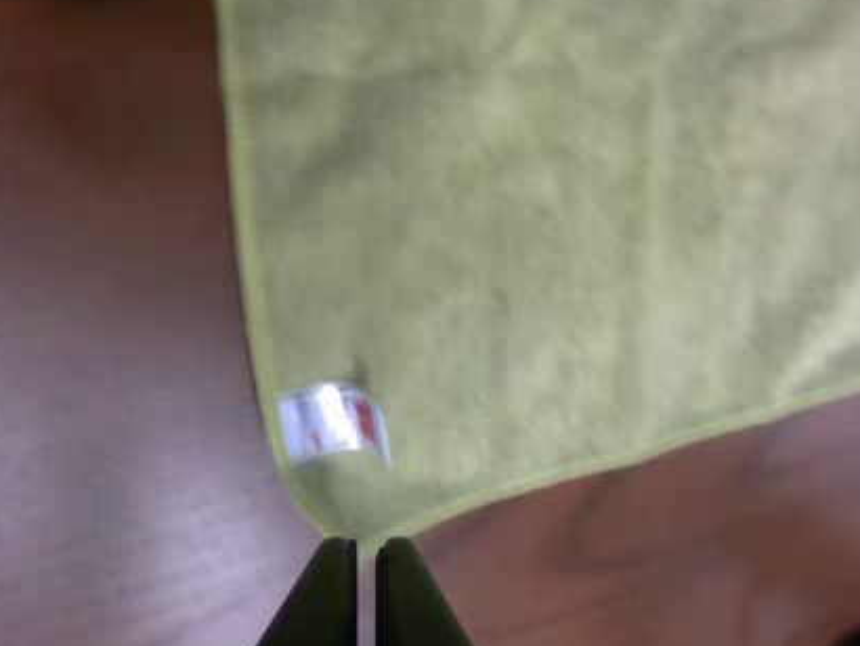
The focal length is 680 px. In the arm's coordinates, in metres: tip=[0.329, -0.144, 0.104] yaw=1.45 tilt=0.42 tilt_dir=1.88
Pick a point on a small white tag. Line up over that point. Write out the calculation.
Small white tag: at (330, 412)
Going straight down, the gripper lands at: (208, 339)
Offset right in the image: about 0.038 m
Offset up in the image: about -0.029 m
Image right, in the arm's axes = (cos(yaw), sin(yaw)) = (cos(1.45), sin(1.45)) = (0.121, 0.993)
Image up, in the arm's axes = (-sin(yaw), cos(yaw)) = (-0.993, 0.121)
Move = offset right * image right + offset up * image up = 0.038 * (0.121, 0.993) + (-0.029) * (-0.993, 0.121) = (0.033, 0.034) m
New position = tip + move = (0.329, -0.144) + (0.033, 0.034) = (0.362, -0.110) m
Distance to move = sqrt(0.033^2 + 0.034^2) = 0.047 m
Lined up to begin with (within 0.02 m)? 0.047 >= 0.02, so no
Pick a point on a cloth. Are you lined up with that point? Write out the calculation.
Cloth: at (592, 154)
Going straight down, the gripper lands at: (208, 339)
Offset right in the image: about 0.129 m
Offset up in the image: about 0.053 m
Image right, in the arm's axes = (cos(yaw), sin(yaw)) = (cos(1.45), sin(1.45)) = (0.121, 0.993)
Image up, in the arm's axes = (-sin(yaw), cos(yaw)) = (-0.993, 0.121)
Move = offset right * image right + offset up * image up = 0.129 * (0.121, 0.993) + 0.053 * (-0.993, 0.121) = (-0.037, 0.135) m
New position = tip + move = (0.329, -0.144) + (-0.037, 0.135) = (0.292, -0.009) m
Distance to move = sqrt((-0.037)^2 + 0.135^2) = 0.140 m
Lined up (within 0.02 m)? 0.140 >= 0.02, so no
